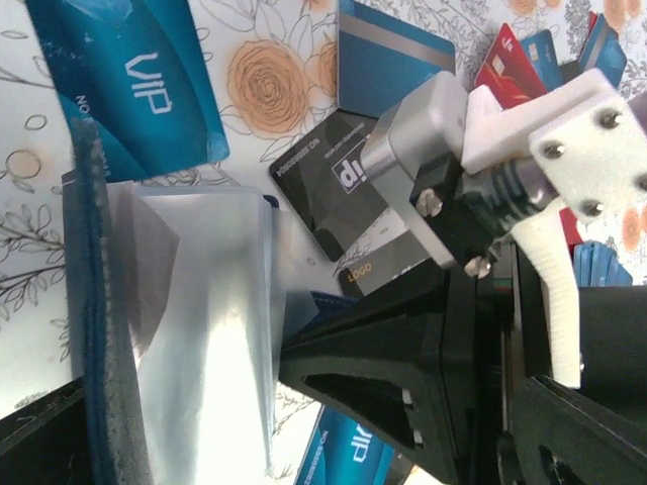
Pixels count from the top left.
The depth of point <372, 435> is 22.1 cm.
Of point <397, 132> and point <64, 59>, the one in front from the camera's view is point <397, 132>.
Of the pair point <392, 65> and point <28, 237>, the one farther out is point <392, 65>.
